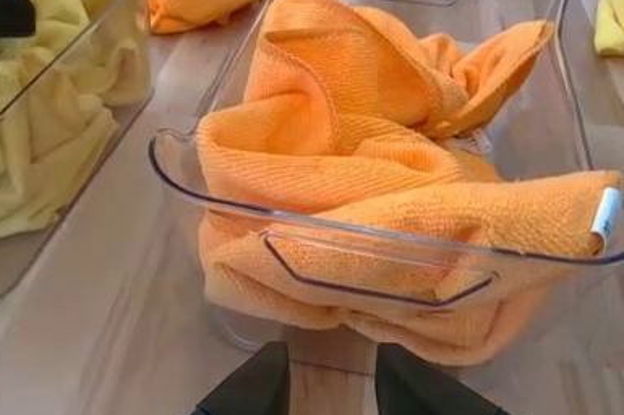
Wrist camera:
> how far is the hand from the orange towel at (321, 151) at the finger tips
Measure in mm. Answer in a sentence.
The gap from the gripper tips to the orange towel at (321, 151) is around 129 mm.
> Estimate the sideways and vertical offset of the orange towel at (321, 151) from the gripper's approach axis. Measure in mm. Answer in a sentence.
The alignment correction needed for the orange towel at (321, 151) in the end effector's frame is 2 mm to the right and 31 mm up.
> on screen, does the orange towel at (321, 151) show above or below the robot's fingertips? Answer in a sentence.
In the frame, the orange towel at (321, 151) is above the robot's fingertips.
